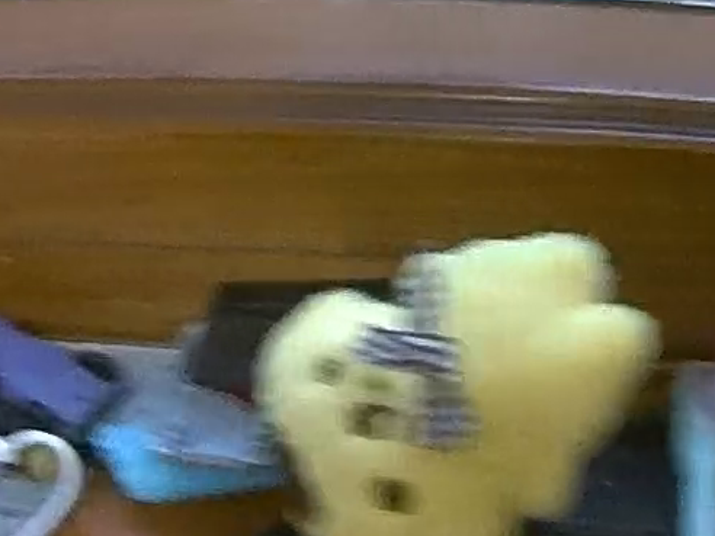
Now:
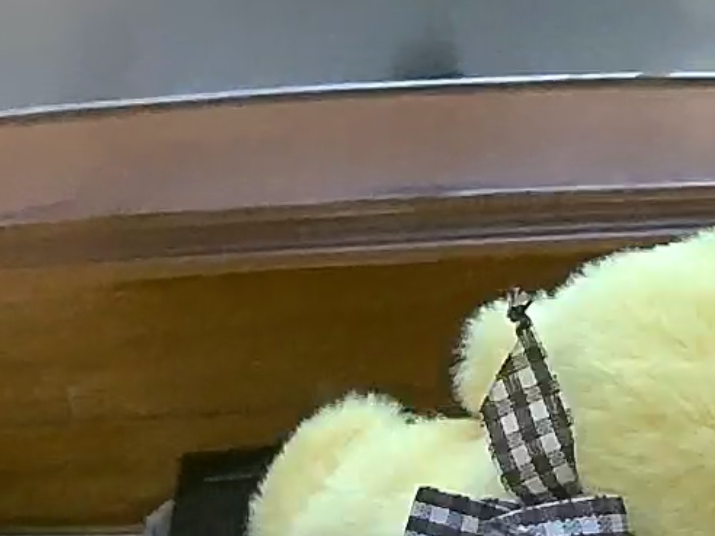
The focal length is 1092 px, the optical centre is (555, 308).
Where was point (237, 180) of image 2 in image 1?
[284, 58]
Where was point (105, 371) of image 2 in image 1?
[154, 207]
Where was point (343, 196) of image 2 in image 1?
[369, 79]
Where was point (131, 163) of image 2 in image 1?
[198, 35]
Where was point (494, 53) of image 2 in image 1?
out of view
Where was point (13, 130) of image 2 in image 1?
out of view
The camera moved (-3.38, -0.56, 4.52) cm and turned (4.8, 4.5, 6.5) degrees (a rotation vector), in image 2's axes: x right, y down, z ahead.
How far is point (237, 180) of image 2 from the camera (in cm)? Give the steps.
Same point in image 1: (284, 58)
Lens distortion: too large to triangulate
Depth by eye ≈ 29.2 cm
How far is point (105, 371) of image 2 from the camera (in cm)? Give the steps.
Same point in image 1: (154, 207)
Lens distortion: too large to triangulate
Depth by eye ≈ 27.1 cm
